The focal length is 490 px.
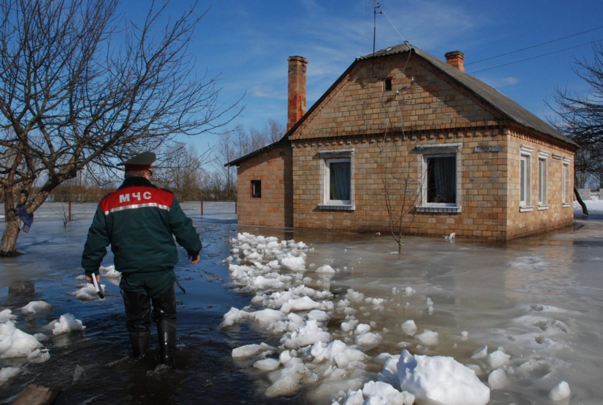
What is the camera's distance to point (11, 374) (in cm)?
401

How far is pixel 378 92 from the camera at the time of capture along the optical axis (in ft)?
51.1

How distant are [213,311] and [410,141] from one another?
34.1ft

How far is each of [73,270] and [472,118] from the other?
10937 millimetres

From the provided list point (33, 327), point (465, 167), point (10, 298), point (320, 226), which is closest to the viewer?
point (33, 327)

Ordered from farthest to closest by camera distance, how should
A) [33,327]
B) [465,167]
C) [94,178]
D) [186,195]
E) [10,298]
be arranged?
1. [186,195]
2. [465,167]
3. [94,178]
4. [10,298]
5. [33,327]

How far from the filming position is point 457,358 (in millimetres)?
4270

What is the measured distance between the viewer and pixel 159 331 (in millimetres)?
4223

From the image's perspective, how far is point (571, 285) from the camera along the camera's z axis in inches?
287

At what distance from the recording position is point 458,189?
14172 millimetres

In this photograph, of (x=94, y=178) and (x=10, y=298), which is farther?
(x=94, y=178)

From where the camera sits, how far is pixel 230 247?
12594 millimetres

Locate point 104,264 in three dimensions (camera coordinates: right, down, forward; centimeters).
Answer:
(-404, 127, 997)

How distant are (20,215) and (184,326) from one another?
659 cm

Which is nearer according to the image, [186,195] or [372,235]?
[372,235]

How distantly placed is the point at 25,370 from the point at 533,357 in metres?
4.38

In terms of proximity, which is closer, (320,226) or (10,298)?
(10,298)

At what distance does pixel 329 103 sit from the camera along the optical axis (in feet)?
54.3

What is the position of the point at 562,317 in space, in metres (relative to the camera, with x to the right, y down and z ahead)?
(2.92, 1.29, 5.45)

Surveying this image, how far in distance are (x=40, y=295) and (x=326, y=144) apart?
11243mm

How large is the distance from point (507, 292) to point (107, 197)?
17.9ft

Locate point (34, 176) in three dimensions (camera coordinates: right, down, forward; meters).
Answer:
(-5.43, -0.53, 9.90)

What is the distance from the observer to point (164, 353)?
417 centimetres
